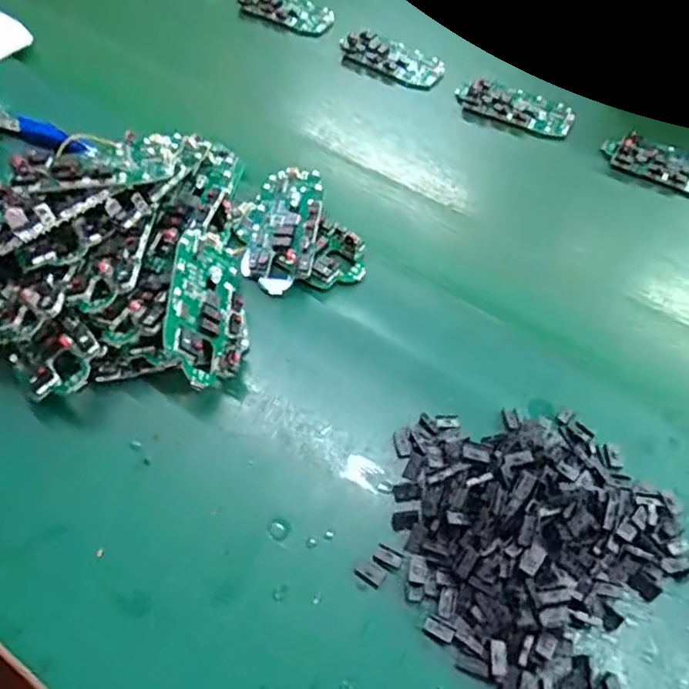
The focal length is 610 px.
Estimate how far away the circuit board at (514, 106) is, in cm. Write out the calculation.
Edges: (456, 89), (572, 127)
Physical size ≈ 10.3 cm
Size in the image = sqrt((572 - 456)^2 + (127 - 89)^2) = 122 px
Distance from the camera = focal length * physical size / size in the image = 610 * 10.3 / 122 = 51.5 cm
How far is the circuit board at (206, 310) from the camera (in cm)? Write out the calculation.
Edges: (189, 229), (214, 384)
Physical size ≈ 9.2 cm
Size in the image = sqrt((214 - 189)^2 + (384 - 229)^2) = 157 px
Distance from the camera = focal length * physical size / size in the image = 610 * 9.2 / 157 = 35.7 cm
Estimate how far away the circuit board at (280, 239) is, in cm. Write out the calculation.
Edges: (294, 167), (270, 296)
Physical size ≈ 8.8 cm
Size in the image = sqrt((294 - 270)^2 + (296 - 167)^2) = 131 px
Distance from the camera = focal length * physical size / size in the image = 610 * 8.8 / 131 = 41.0 cm
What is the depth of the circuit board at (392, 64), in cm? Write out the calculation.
Edges: (340, 39), (440, 81)
Physical size ≈ 9.7 cm
Size in the image = sqrt((440 - 340)^2 + (81 - 39)^2) = 108 px
Distance from the camera = focal length * physical size / size in the image = 610 * 9.7 / 108 = 54.8 cm
